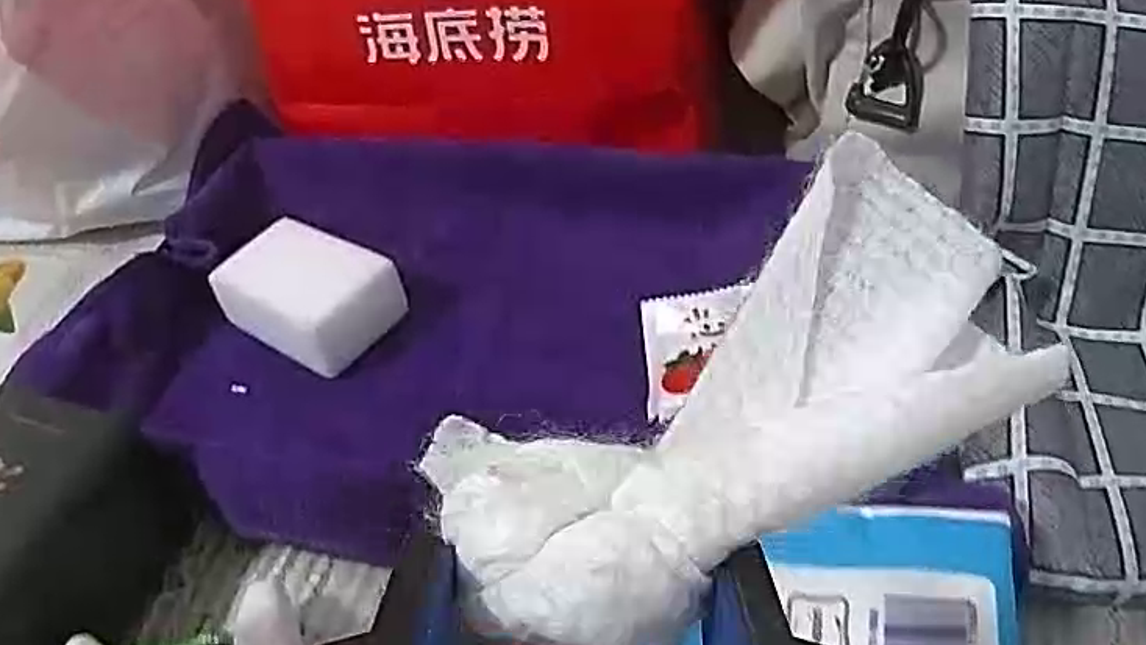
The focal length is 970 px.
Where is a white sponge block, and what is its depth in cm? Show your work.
Position in the image: (306, 275)
Endpoints: (275, 350), (341, 238)
Size in pixels = √((341 - 275)² + (350 - 238)²) = 130 px
Actual size ≈ 5.6 cm
Depth = focal length × actual size / size in pixels = 970 × 5.6 / 130 = 41.8 cm
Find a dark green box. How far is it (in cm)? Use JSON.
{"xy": [2, 556], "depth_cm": 26.0}
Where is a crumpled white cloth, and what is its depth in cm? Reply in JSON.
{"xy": [720, 431], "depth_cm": 12.5}
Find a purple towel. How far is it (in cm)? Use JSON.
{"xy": [501, 275], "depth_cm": 43.3}
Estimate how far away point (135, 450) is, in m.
0.304
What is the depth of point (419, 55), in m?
0.444
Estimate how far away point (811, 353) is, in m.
0.128
